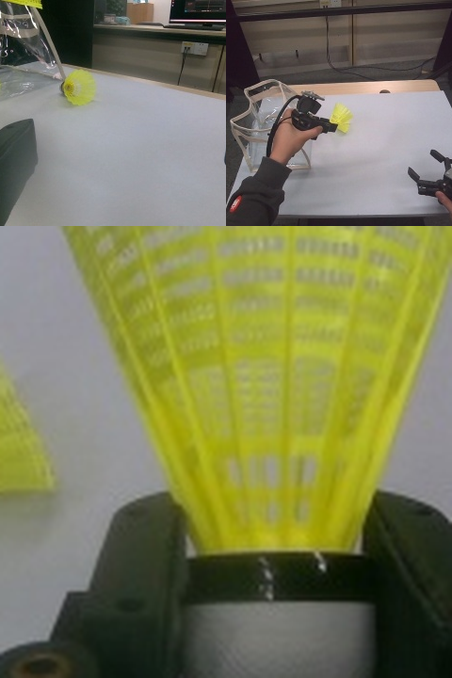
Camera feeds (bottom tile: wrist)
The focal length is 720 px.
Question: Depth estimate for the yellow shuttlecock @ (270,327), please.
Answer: 7.7 centimeters

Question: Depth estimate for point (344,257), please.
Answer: 7.7 centimeters

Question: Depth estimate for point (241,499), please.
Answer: 8.0 centimeters

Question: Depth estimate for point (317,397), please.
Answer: 7.9 centimeters

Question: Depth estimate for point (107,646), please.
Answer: 7.4 centimeters

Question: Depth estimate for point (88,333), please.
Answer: 32.6 centimeters

